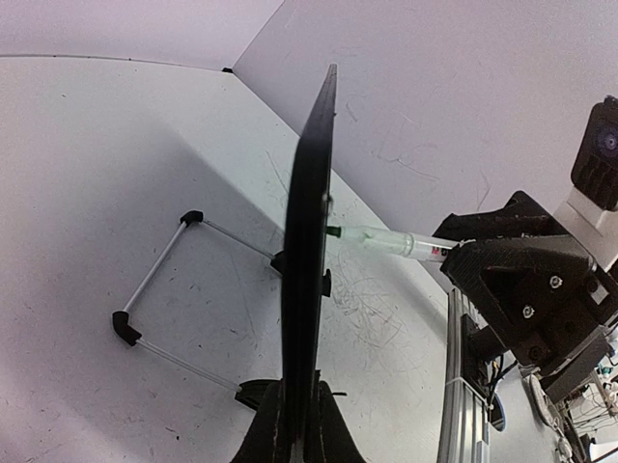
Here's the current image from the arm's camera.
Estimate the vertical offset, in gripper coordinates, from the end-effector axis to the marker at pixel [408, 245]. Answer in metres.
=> up: 0.028
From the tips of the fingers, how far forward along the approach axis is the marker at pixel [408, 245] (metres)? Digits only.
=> 0.045
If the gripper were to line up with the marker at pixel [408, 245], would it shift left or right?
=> right
